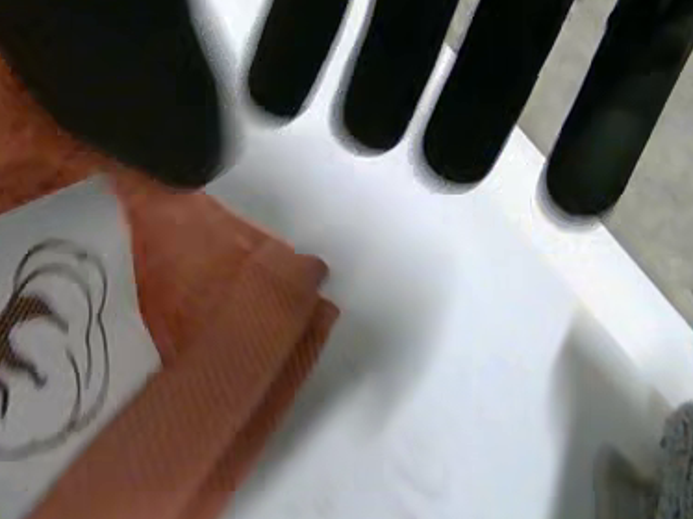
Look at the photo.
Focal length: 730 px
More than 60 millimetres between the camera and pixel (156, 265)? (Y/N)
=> Y
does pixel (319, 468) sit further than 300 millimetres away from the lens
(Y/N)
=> N
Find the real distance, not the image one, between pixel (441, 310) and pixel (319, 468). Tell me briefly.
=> A straight line from pixel (441, 310) to pixel (319, 468) would be 93 millimetres long.
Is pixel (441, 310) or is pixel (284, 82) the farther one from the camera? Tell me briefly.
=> Between pixel (441, 310) and pixel (284, 82), the more distant from the lens is pixel (441, 310).
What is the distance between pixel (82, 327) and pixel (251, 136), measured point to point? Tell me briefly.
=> The Euclidean distance from pixel (82, 327) to pixel (251, 136) measures 100 millimetres.
